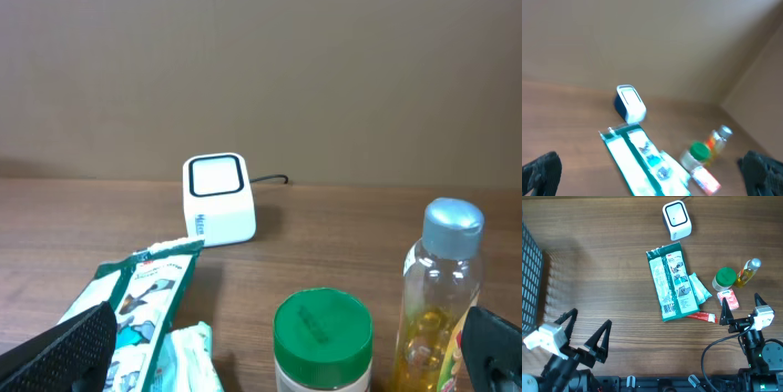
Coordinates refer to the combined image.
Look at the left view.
Q: gripper to the jar at (320,336) move?? left right up down fwd back
A: right 1.9 cm, down 10.2 cm, forward 9.2 cm
